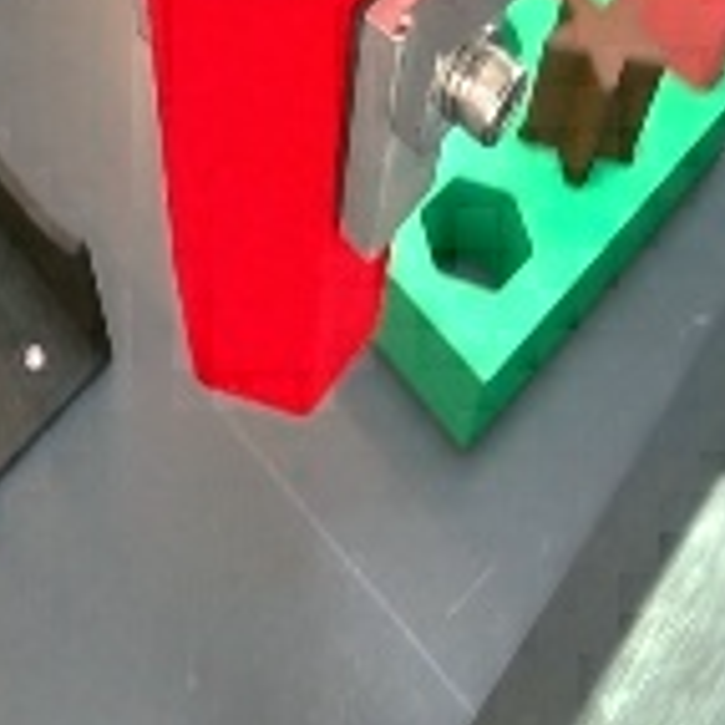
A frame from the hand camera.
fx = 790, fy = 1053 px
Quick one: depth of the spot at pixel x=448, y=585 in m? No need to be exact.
0.37

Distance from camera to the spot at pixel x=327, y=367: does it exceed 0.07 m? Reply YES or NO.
YES

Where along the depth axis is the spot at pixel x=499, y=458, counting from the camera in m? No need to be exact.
0.39

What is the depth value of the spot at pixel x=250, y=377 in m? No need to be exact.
0.17

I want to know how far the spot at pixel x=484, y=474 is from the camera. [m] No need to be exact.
0.39

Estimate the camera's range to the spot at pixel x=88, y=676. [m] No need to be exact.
0.34

